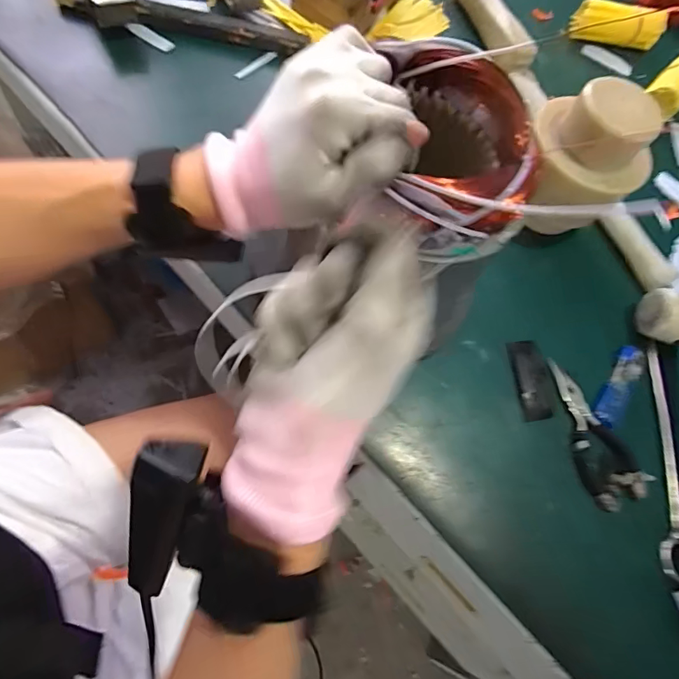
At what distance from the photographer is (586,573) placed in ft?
1.158

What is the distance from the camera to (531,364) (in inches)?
16.28

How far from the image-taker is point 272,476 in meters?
0.189

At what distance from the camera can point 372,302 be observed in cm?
18.4

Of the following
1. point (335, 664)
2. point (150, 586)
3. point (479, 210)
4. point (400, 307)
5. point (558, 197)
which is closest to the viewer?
point (400, 307)

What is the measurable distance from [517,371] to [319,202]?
25.8cm

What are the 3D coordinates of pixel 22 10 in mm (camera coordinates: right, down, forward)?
(-325, -338, 476)

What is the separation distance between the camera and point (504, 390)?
40.8cm

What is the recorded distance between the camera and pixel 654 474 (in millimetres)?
381

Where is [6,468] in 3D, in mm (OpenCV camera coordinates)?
(-319, 124, 444)

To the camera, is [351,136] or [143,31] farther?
[143,31]

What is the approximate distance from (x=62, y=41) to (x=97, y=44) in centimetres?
3.2

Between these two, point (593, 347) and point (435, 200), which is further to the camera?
point (593, 347)

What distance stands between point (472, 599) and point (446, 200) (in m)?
0.524

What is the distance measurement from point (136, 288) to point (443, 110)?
0.959 metres

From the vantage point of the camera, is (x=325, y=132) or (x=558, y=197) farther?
(x=558, y=197)

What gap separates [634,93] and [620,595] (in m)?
0.402

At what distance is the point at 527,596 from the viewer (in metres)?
0.341

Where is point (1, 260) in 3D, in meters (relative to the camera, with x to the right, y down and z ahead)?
(-0.187, -0.044, 0.256)

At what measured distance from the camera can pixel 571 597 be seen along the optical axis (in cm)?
34.4

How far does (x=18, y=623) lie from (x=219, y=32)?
0.564 meters

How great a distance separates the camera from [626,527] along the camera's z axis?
0.370m

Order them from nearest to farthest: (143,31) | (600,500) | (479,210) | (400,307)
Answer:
(400,307) → (479,210) → (600,500) → (143,31)
